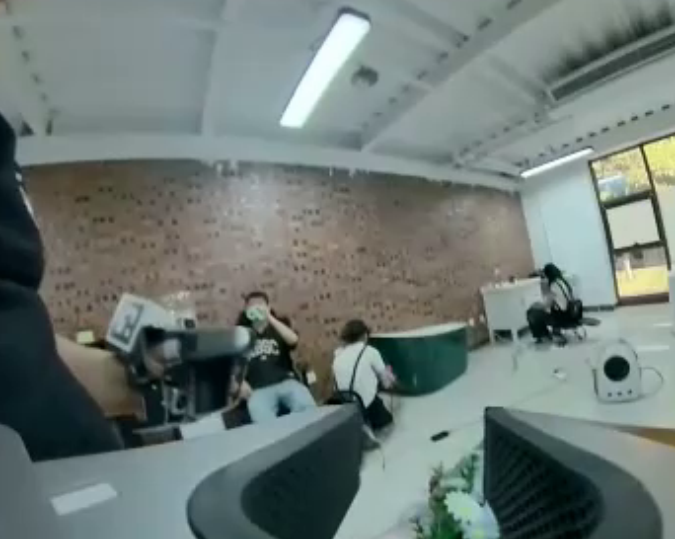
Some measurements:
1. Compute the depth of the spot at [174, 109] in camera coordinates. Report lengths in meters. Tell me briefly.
I'd say 2.52 meters.
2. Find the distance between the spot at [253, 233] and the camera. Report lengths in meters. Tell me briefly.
2.84 meters, roughly.
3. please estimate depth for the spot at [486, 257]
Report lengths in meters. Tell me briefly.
Somewhere near 4.22 meters.
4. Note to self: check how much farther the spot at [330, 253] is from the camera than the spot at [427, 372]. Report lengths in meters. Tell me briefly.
Around 0.47 meters, I think.
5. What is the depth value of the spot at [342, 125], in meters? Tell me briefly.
About 3.25 meters from the camera.
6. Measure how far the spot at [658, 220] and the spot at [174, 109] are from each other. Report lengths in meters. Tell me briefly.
About 6.61 meters, straight-line.
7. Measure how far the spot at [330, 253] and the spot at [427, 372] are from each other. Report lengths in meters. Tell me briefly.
I'd say 1.55 meters.
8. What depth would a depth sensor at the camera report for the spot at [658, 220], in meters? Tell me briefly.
Roughly 2.94 meters from the viewpoint.
